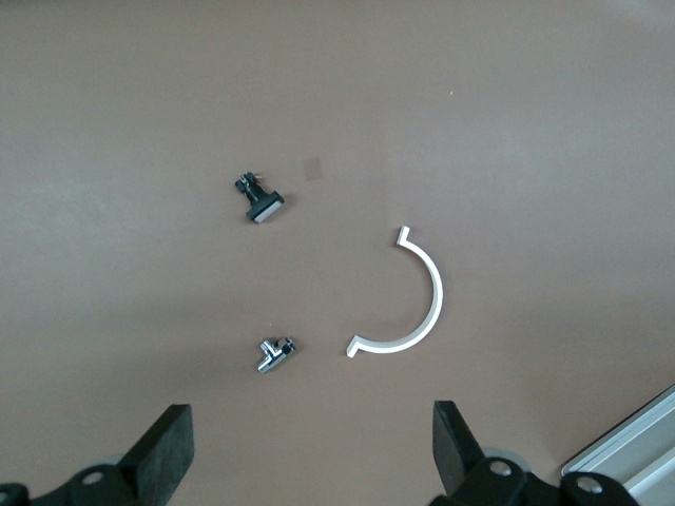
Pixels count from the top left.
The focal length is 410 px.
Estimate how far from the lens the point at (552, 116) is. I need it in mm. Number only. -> 559
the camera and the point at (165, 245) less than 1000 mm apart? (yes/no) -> Yes
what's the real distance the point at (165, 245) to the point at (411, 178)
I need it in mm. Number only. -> 353
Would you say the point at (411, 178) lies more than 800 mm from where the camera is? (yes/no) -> No
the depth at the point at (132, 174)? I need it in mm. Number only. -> 554
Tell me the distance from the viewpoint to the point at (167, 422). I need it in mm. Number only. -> 134
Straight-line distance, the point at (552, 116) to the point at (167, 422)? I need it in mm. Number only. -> 603
